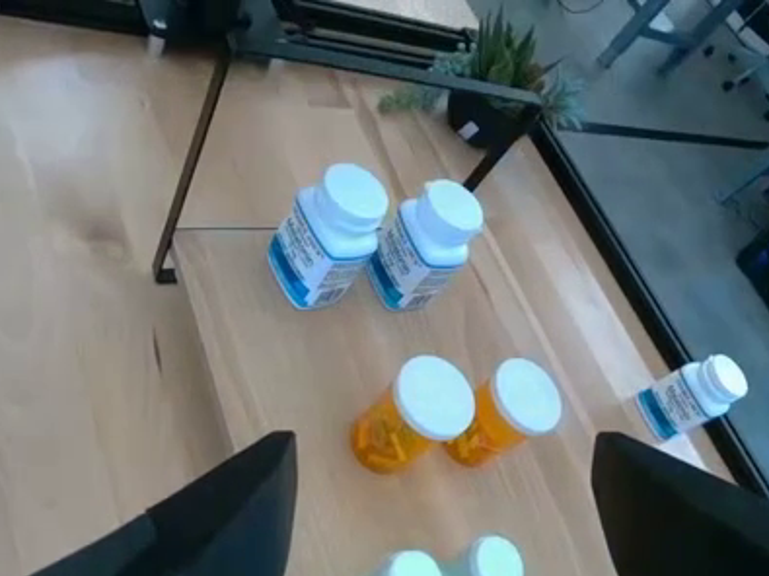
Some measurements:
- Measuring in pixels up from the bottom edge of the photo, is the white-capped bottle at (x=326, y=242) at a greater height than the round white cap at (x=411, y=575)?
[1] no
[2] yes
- [2]
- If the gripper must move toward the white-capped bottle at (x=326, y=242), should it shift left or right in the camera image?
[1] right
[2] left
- [2]
